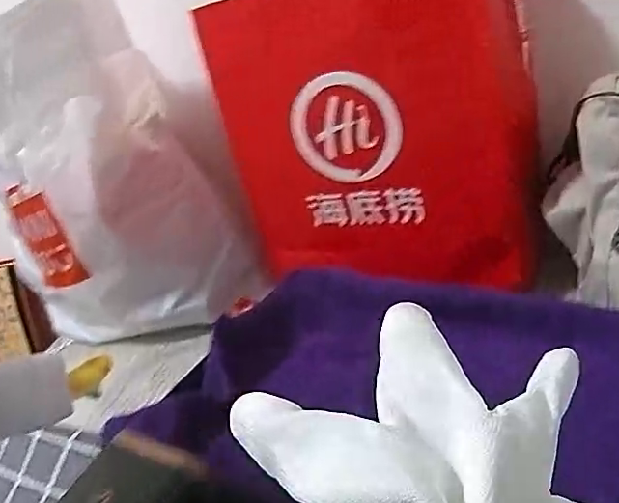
<question>Estimate depth: the spot at pixel [506, 187]. I need it in millimeters.</question>
<answer>About 397 mm</answer>
<question>need distance the spot at pixel [355, 130] to the spot at pixel [167, 321]
I need it in millimeters.</question>
<answer>About 241 mm</answer>
<question>What's the straight distance from the spot at pixel [506, 187] over to the spot at pixel [493, 400] (millimeters)?</question>
<answer>About 148 mm</answer>
